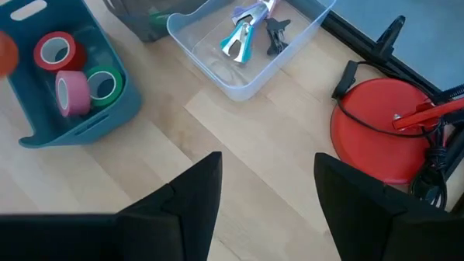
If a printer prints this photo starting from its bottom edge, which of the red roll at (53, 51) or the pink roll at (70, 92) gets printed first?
the pink roll
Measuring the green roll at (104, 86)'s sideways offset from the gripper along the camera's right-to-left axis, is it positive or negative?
positive
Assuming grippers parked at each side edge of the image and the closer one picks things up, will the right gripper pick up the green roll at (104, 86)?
no
